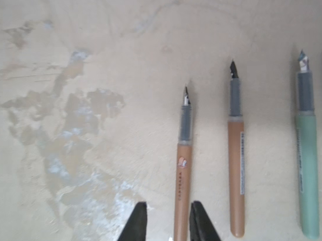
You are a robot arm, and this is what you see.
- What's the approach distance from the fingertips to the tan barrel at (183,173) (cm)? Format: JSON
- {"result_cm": 5.5}
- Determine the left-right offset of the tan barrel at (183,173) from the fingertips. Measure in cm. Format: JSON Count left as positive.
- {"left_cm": -1.3}
